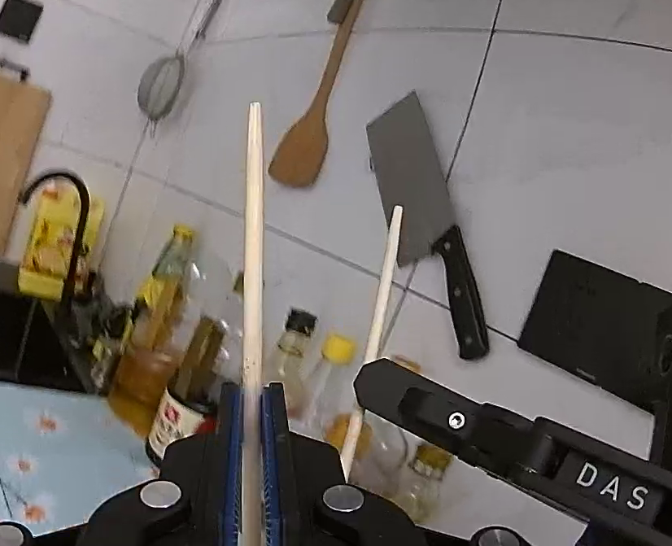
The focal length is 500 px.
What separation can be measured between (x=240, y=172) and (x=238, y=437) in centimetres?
69.6

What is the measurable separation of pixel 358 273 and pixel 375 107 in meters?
0.20

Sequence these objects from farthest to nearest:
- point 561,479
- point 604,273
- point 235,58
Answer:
point 235,58, point 604,273, point 561,479

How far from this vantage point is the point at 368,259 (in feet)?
1.82

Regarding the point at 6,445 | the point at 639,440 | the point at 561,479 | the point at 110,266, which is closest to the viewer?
the point at 561,479

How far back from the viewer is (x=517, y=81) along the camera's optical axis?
0.46 metres

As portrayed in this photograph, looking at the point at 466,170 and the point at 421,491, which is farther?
the point at 466,170

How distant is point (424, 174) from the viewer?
1.665 feet

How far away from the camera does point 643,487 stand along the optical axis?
96mm

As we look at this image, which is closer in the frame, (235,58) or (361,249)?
(361,249)

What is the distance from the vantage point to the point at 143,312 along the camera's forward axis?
64.7 centimetres

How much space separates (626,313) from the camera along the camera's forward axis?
35.6cm

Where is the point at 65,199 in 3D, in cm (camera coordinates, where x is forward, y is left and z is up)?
(92.6, 55.5, 15.5)

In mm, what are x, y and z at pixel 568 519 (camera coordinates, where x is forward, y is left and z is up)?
(351, -201, -200)

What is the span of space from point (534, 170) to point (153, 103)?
76.0cm

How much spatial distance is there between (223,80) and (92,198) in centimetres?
41.7

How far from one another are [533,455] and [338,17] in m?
0.65

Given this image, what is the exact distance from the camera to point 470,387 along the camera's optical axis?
44.2cm

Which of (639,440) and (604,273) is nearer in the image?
(639,440)

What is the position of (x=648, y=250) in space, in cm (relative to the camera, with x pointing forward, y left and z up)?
(35.4, -25.9, 1.8)

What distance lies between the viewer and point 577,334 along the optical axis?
1.248 ft

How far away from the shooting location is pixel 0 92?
0.79 meters

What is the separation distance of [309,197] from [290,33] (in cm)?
30.9
